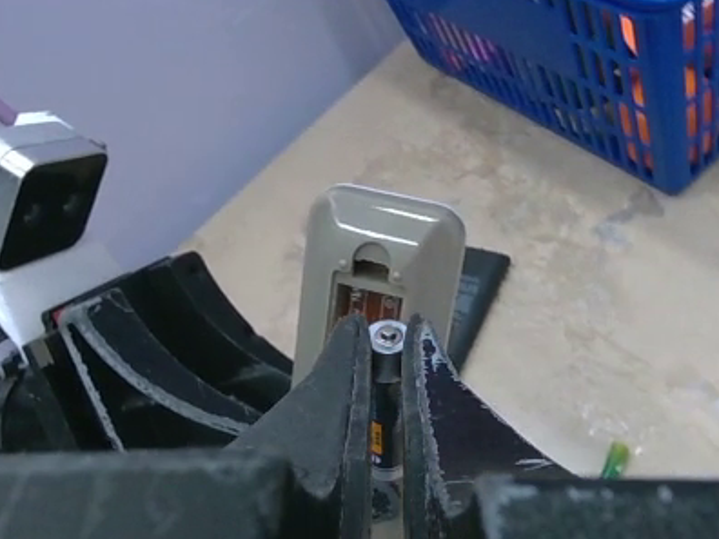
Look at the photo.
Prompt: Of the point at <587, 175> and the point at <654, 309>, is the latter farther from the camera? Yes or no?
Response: no

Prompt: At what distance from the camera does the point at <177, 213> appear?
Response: about 75.0 cm

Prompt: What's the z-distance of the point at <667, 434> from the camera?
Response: about 42.9 cm

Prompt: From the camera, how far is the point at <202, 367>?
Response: about 27.5 cm

